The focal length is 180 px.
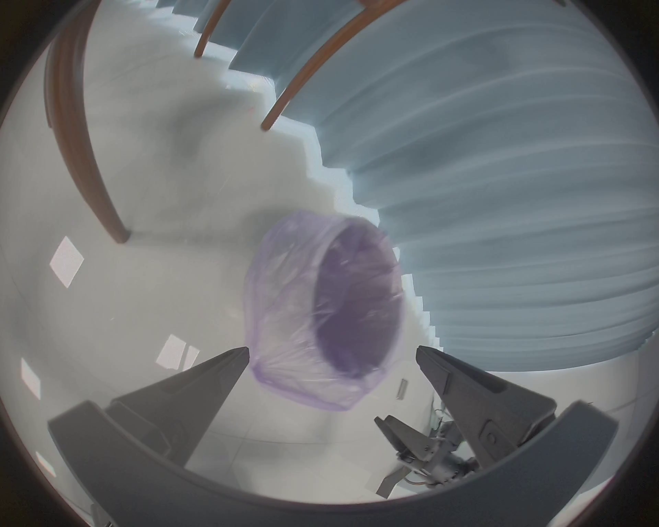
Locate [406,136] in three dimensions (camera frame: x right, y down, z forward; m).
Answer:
(0.203, -0.336, 0.384)

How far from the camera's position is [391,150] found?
0.451 metres

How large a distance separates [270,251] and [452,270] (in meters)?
0.715

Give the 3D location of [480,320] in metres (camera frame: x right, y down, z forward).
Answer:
(0.859, 0.321, 0.803)

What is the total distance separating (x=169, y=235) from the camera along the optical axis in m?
0.243

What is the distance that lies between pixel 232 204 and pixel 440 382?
0.407 meters

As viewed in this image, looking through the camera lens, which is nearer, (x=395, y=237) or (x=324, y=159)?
(x=324, y=159)

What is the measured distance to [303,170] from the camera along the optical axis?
0.471 m

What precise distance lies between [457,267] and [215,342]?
804 millimetres

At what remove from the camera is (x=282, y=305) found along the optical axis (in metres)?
0.153

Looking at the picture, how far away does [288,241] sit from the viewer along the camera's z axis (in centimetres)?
17.4

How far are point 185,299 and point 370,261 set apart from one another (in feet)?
1.097

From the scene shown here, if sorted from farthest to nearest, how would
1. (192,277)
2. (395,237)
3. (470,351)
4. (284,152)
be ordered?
(470,351) → (395,237) → (284,152) → (192,277)

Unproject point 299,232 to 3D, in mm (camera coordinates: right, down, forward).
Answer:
(-31, -33, 180)

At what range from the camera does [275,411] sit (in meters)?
0.342

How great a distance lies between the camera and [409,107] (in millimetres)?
283

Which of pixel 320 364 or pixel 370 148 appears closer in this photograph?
pixel 320 364

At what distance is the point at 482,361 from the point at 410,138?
1.786 m

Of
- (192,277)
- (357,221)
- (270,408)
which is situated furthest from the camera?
(270,408)

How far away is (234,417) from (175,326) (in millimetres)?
230

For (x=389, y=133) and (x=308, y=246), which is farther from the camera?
(x=389, y=133)

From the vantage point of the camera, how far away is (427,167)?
1.271 feet

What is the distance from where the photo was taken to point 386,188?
48.7 cm
